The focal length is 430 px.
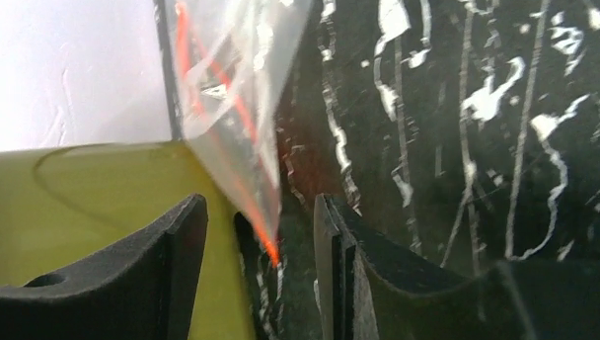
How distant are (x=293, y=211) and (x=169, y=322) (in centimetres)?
14.4

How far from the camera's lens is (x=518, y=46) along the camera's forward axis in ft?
0.359

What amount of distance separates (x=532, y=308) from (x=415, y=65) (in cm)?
11.8

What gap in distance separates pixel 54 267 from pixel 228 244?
9.9cm

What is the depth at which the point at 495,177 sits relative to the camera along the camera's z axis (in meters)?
0.122

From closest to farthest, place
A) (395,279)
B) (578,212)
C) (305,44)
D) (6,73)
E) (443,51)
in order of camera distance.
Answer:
(395,279) < (578,212) < (443,51) < (305,44) < (6,73)

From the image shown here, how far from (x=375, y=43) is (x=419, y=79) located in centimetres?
2.6

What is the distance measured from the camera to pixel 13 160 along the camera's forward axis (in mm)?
241

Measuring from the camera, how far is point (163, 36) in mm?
497

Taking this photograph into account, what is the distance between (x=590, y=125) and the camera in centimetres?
9.7

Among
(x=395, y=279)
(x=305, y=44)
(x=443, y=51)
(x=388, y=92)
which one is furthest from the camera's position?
(x=305, y=44)

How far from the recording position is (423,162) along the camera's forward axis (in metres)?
0.146

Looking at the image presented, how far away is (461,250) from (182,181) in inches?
7.12

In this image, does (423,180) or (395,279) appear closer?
(395,279)

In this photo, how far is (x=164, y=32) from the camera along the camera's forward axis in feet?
1.614

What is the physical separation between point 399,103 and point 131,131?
17.82 inches

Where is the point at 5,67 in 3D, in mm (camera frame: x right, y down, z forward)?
(-338, -117, 468)

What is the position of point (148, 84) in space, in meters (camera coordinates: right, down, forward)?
(-0.195, -0.110, 0.537)

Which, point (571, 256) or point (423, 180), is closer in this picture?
point (571, 256)

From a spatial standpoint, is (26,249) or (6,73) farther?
(6,73)

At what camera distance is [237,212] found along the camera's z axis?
11.31 inches

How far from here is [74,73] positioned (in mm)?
500

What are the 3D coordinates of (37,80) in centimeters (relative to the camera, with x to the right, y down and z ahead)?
(-30.8, -10.5, 48.3)
